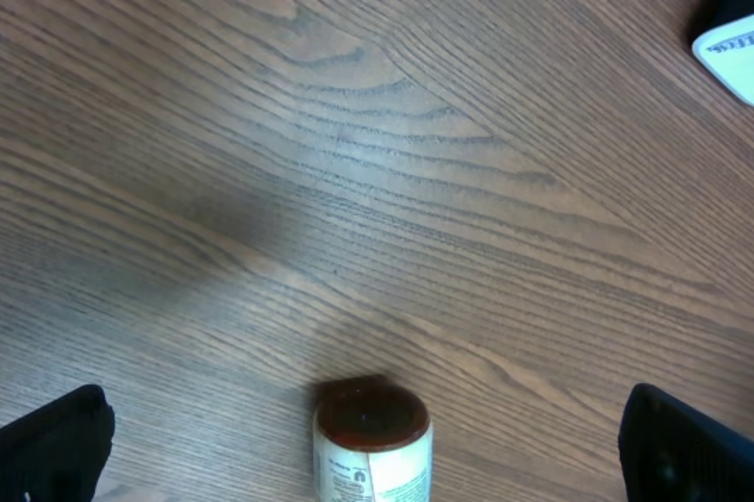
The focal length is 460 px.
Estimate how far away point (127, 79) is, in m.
0.22
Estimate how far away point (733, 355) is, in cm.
37.3
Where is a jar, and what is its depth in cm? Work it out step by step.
Position in the image: (374, 441)
Endpoints: (312, 439), (432, 439)
Apparent size = 432 - 312 = 120 px
Physical size ≈ 6.5 cm
Distance = focal length · physical size / apparent size = 460 · 6.5 / 120 = 24.9 cm
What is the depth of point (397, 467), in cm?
23.0
